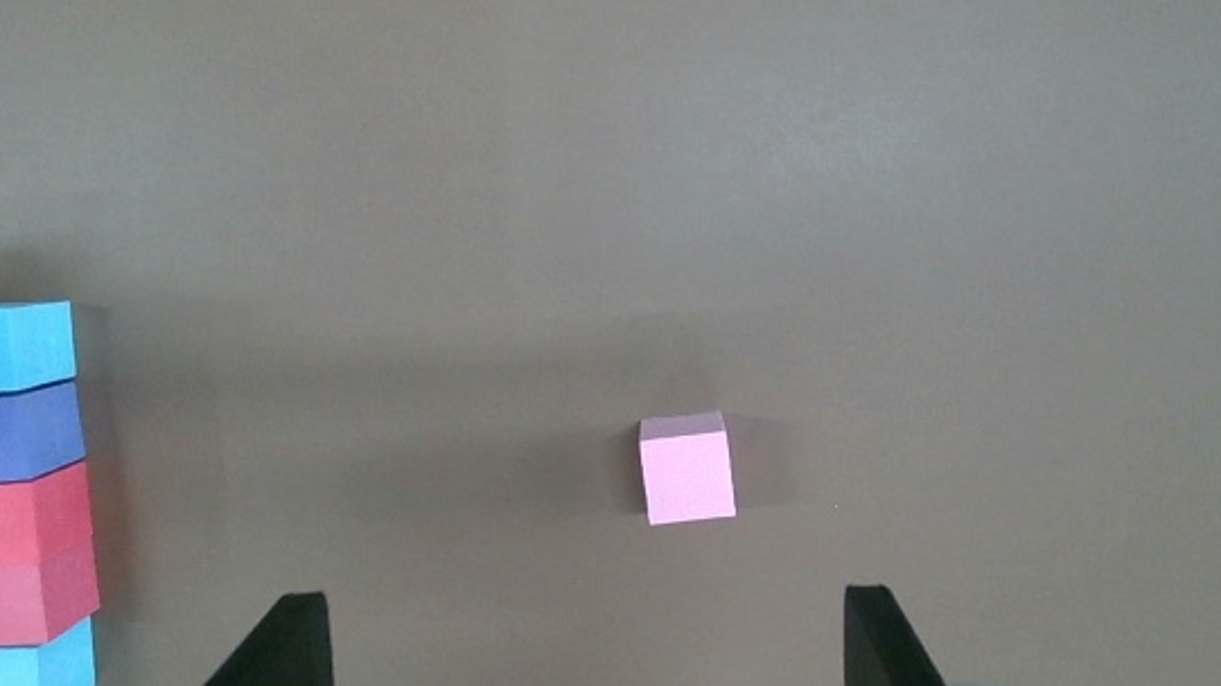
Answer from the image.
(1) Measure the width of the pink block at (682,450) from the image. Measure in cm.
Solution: 5.9 centimeters.
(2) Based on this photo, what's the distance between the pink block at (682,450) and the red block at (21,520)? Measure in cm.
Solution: 47.2 centimeters.
